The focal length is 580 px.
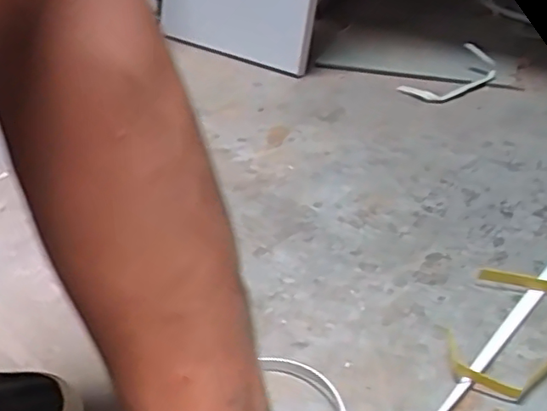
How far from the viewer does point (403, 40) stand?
3.797ft

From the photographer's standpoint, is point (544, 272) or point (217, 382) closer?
point (217, 382)

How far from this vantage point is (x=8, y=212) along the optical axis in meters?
0.648

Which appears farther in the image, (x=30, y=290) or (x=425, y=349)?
(x=30, y=290)

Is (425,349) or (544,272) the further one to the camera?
(544,272)

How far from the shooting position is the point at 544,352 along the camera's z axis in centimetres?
45.8

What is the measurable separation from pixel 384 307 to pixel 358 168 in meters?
0.236

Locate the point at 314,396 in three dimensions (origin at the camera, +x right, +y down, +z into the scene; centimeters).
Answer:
(3.0, 14.1, 43.0)

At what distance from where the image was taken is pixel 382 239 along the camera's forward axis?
583 millimetres

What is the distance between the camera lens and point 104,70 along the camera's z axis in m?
0.195

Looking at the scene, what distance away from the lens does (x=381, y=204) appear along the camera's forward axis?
634 millimetres

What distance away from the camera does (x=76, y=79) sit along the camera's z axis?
19.6 cm

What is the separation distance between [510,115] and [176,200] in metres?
0.739

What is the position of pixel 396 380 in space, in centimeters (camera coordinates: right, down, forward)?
(9.2, 13.1, 44.0)

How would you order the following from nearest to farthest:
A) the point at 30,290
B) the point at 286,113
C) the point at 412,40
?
the point at 30,290 < the point at 286,113 < the point at 412,40

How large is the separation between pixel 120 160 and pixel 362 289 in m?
0.358

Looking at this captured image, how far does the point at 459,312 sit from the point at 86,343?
0.314 metres

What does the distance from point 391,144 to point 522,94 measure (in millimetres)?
266

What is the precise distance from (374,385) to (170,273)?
10.86 inches

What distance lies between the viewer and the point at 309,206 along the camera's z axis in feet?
2.084

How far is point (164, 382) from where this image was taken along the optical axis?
210 mm

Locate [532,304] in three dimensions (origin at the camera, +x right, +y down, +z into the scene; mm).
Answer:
(222, 85, 503)

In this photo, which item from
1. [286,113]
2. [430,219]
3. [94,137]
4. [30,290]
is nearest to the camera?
[94,137]
